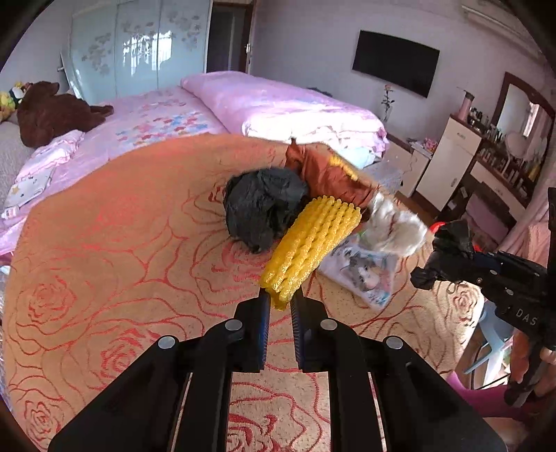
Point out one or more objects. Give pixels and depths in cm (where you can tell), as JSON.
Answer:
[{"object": "yellow foam net", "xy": [309, 243]}, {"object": "orange rose-patterned table", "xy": [115, 250], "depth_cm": 17.0}, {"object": "cat-print packet", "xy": [365, 274], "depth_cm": 17.3}, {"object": "larger black bag", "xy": [261, 208], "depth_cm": 17.4}]

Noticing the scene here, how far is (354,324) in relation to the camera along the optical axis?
163 mm

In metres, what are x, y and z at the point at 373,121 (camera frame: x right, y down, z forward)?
(0.483, -0.557, 0.905)

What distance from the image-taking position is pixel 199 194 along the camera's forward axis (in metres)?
0.248

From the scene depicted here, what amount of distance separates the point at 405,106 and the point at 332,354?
87.61 inches

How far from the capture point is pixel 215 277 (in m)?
0.175

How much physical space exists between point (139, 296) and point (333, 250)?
17.0 centimetres

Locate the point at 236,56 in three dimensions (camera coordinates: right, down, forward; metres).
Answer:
(-0.731, -3.070, 2.778)

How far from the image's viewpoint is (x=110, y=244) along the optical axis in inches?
6.84

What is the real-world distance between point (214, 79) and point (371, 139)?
1.101 meters

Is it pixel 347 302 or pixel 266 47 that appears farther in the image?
pixel 266 47

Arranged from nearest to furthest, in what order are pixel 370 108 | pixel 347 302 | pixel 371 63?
pixel 347 302, pixel 371 63, pixel 370 108

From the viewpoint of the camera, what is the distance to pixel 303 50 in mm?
2184

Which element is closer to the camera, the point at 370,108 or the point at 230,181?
the point at 230,181

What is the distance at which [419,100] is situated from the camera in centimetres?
135.0

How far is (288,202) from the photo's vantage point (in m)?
0.174

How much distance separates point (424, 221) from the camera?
1.326m

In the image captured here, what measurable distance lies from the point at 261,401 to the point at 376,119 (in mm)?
1200
